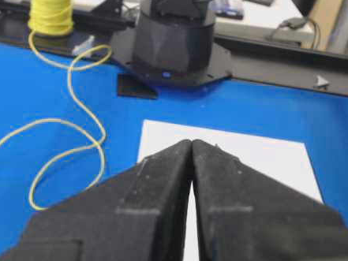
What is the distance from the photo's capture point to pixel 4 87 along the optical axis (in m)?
0.68

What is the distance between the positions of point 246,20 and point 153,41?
17.66 inches

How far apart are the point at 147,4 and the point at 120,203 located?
65.6 cm

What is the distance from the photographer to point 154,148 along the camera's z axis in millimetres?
611

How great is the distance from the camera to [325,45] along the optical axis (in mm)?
2517

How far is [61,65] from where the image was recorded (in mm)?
757

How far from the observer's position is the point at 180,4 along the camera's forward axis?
2.191 feet

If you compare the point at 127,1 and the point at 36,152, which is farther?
the point at 127,1

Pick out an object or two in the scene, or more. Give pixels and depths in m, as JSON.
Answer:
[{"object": "yellow spool", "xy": [52, 5], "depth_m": 0.812}]

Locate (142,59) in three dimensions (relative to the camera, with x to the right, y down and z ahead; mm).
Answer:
(-45, -103, 744)

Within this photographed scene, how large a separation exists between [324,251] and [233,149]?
0.57 meters

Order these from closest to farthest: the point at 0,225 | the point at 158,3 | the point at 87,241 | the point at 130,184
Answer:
1. the point at 87,241
2. the point at 130,184
3. the point at 0,225
4. the point at 158,3

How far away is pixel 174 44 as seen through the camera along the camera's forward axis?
0.70 metres

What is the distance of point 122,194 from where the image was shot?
0.10 meters

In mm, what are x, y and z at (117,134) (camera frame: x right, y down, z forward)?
(-69, 5, 629)

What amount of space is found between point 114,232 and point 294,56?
0.89 meters

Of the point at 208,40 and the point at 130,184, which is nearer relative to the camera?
the point at 130,184

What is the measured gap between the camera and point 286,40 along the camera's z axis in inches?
43.95
